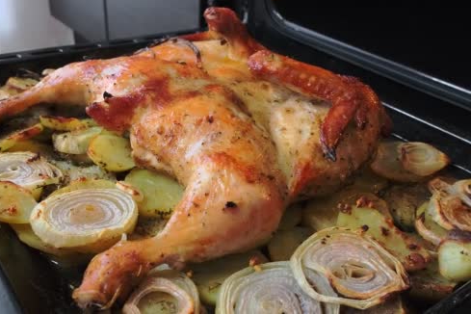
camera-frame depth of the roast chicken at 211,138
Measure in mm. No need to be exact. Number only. 578
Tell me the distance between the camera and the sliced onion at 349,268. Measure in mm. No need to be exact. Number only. 518
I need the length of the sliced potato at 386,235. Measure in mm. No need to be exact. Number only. 70
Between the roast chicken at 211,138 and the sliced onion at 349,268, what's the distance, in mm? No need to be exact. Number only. 135
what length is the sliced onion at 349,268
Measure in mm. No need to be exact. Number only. 77
